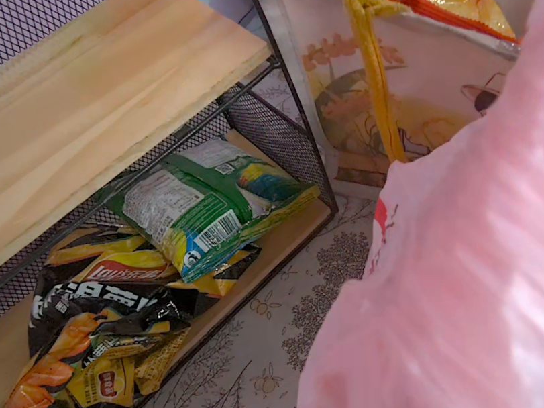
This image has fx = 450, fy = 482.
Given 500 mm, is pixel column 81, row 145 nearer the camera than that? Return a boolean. True
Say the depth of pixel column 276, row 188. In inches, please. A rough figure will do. About 15 in.
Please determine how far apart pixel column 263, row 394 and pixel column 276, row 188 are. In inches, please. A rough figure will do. About 6 in.
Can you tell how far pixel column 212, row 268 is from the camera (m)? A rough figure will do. About 0.35 m.
